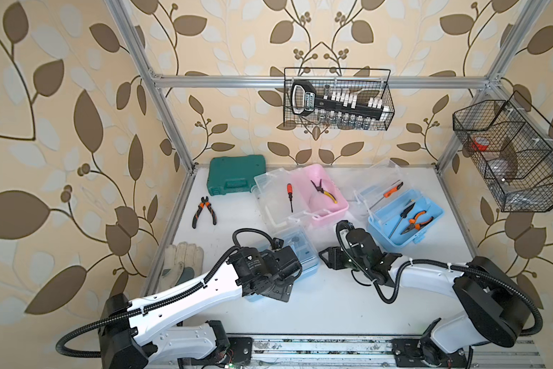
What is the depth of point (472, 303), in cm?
44.7
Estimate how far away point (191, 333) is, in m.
0.585
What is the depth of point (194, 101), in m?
1.010
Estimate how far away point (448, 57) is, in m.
0.877
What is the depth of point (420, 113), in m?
1.049
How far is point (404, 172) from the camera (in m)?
1.218
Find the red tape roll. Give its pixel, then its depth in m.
(481, 143), 0.820 m
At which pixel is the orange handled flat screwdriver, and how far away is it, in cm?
(393, 190), 100.4 cm
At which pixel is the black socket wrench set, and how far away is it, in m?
(334, 111), 0.882 m
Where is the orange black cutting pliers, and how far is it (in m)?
(205, 202), 1.085 m
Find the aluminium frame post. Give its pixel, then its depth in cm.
(144, 61), 87.5 cm
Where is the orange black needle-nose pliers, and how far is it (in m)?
(412, 224), 1.013 m
